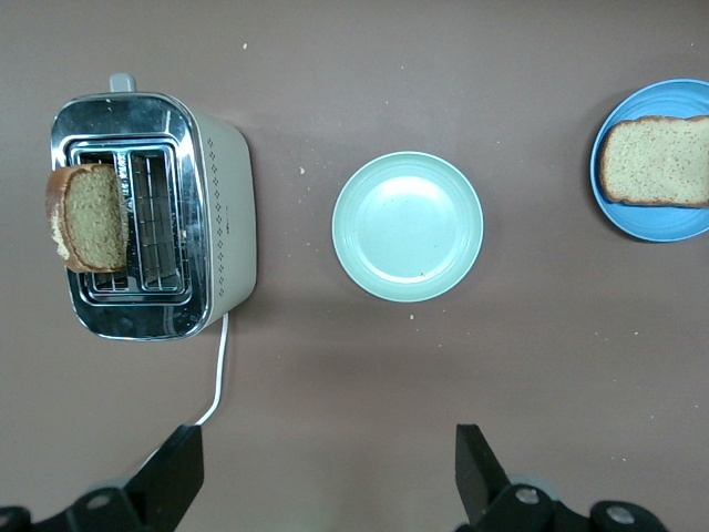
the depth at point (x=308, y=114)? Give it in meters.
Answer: Point (x=308, y=114) has a depth from the camera of 0.576 m.
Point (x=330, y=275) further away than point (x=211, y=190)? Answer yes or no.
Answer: Yes
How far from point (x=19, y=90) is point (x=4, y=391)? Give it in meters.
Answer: In the real scene, point (x=4, y=391) and point (x=19, y=90) are separated by 0.455 m, point to point.
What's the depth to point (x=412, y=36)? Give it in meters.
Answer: The picture puts point (x=412, y=36) at a depth of 0.553 m.
